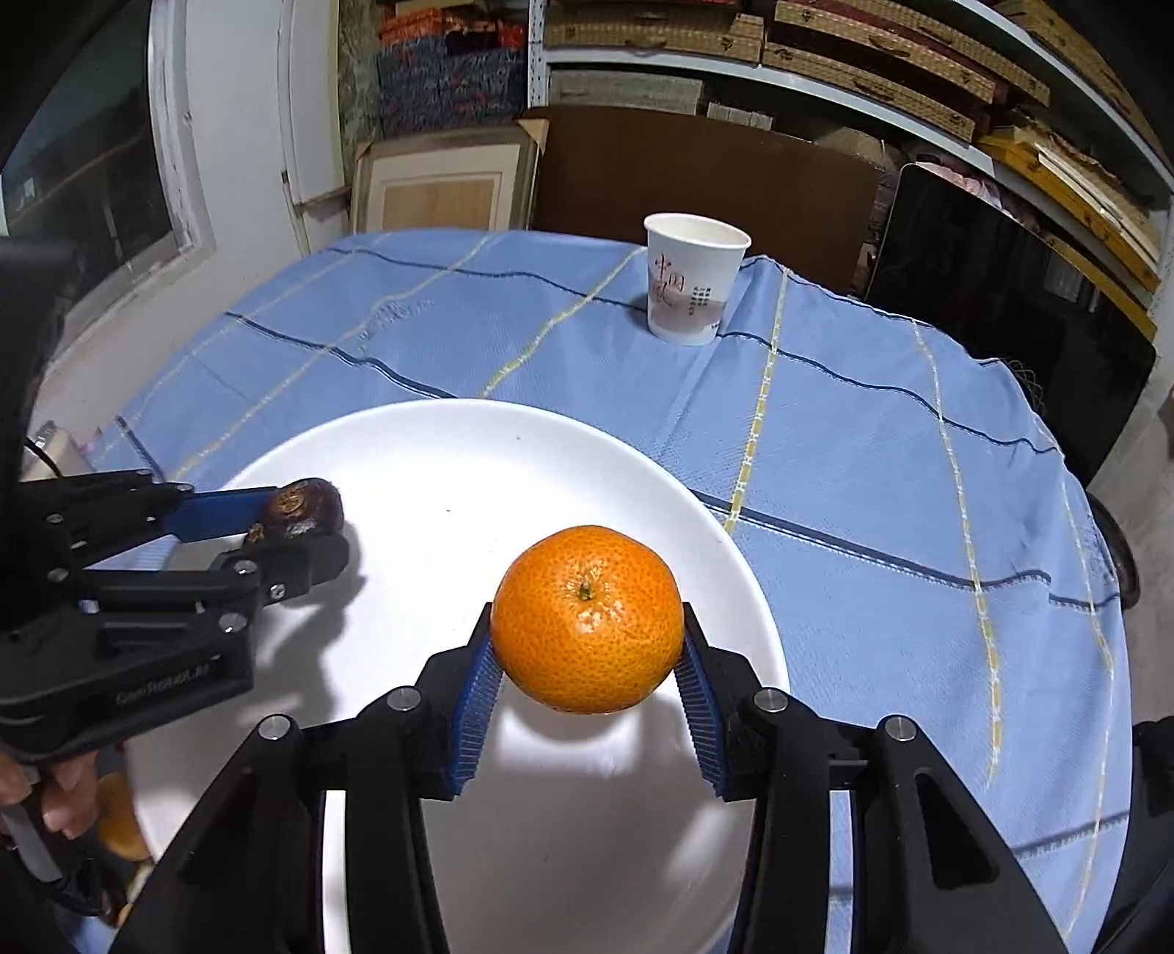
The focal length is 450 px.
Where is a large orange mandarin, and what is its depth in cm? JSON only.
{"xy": [588, 617], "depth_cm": 9.1}
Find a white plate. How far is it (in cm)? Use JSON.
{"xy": [588, 836], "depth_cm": 11.7}
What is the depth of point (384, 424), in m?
0.193
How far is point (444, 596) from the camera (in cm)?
17.0
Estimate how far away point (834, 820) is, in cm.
12.0
